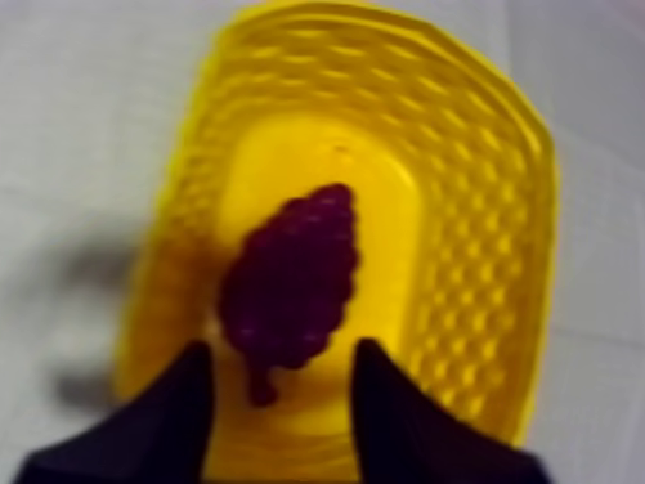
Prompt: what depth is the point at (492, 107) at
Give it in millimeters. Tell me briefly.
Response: 255mm from the camera.

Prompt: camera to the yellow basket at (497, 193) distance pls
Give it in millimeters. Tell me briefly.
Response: Looks like 273mm.

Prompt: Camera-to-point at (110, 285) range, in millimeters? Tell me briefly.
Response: 259mm, roughly.

